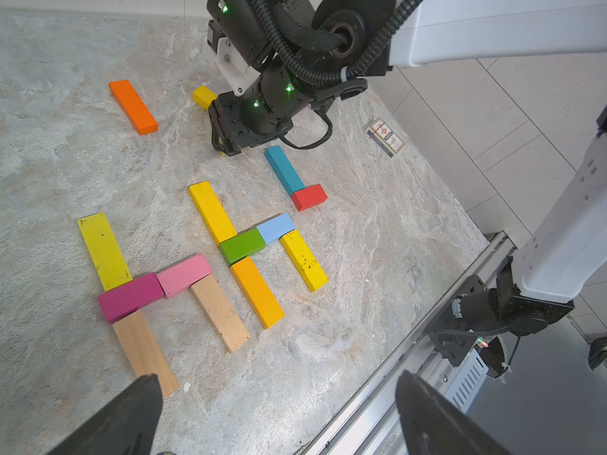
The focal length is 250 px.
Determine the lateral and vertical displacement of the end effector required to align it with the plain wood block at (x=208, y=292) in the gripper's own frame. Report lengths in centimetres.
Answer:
left 8.8 cm, down 10.8 cm
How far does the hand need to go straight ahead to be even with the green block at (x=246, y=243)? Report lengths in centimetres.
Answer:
25.0 cm
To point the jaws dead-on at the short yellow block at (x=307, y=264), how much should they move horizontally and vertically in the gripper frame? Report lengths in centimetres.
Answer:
right 4.0 cm, down 11.4 cm
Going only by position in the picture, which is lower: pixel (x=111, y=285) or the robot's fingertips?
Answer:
the robot's fingertips
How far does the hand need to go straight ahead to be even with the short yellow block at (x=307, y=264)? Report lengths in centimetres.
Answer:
25.7 cm
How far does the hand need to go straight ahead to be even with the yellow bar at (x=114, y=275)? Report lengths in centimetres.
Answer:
17.2 cm
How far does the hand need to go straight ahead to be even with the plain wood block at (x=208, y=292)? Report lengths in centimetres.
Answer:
18.8 cm
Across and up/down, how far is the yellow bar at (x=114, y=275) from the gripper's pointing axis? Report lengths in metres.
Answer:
left 0.183 m, down 0.074 m
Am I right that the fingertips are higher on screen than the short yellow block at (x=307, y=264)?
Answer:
no
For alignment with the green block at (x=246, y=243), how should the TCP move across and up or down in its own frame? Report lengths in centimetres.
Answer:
left 4.7 cm, down 7.8 cm
